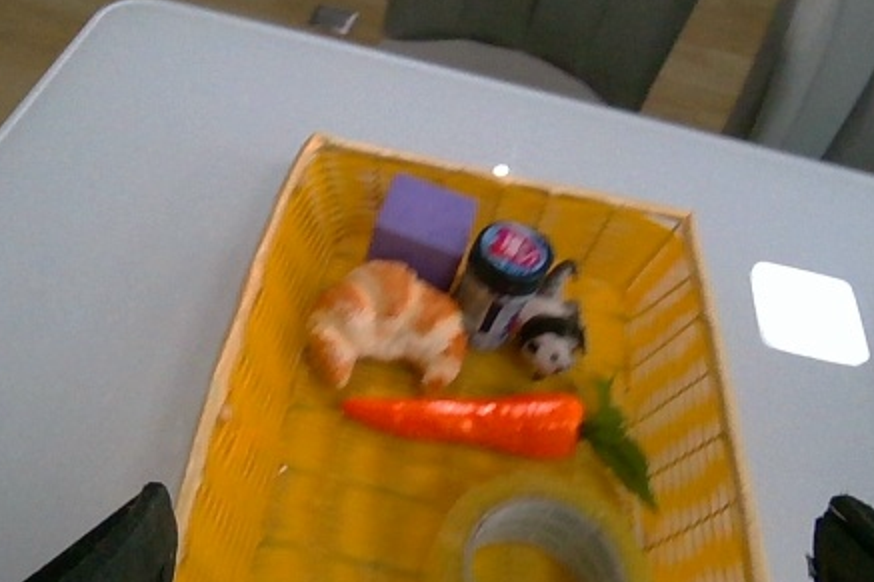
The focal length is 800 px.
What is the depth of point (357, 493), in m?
0.44
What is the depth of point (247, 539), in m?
0.40
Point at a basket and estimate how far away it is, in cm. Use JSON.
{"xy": [311, 515], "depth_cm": 42.9}
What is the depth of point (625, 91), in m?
1.25
